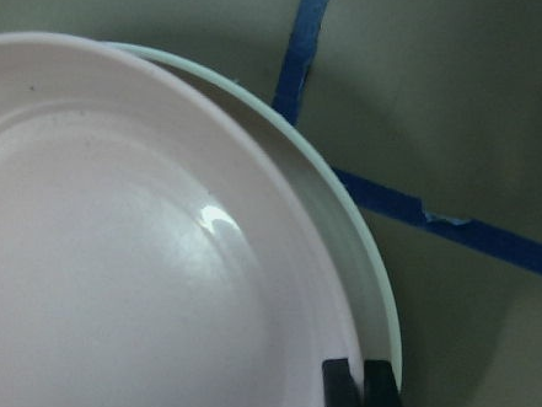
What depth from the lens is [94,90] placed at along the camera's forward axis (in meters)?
0.173

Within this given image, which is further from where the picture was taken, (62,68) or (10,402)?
(10,402)

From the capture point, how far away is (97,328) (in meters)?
0.190

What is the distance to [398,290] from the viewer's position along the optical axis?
0.199 metres

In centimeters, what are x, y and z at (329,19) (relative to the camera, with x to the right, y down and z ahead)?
(1.9, -6.0, 18.2)

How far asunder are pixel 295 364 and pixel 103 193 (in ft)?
0.261

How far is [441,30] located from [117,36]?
115 millimetres

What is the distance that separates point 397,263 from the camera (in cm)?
19.7

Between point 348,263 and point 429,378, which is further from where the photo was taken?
point 429,378

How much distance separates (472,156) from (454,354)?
2.81 inches

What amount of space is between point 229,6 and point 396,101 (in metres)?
0.065

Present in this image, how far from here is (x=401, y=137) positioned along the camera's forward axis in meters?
0.184

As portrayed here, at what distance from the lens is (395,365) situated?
174 mm

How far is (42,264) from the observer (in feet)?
0.635

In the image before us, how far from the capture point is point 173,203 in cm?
17.7

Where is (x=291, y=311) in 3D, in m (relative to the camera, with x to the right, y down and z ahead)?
(0.006, 0.032, 0.167)

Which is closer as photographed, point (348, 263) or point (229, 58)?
point (348, 263)

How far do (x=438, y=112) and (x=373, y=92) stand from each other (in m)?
0.022

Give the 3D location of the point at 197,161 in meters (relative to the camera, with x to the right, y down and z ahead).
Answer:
(-0.022, -0.012, 0.170)

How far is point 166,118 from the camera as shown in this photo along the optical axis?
16.7 cm

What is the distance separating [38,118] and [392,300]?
0.125 meters
